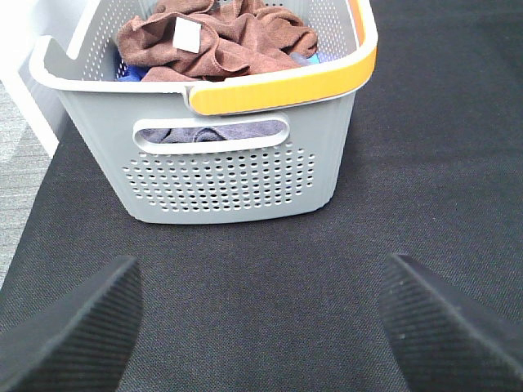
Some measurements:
Input: Compute the depth of the grey basket located at (x=238, y=184) in camera coordinates. Use cm.
Output: 36.7 cm
Input: So is the grey basket located at (x=238, y=184) left of the fingers, or right of them?
Output: left
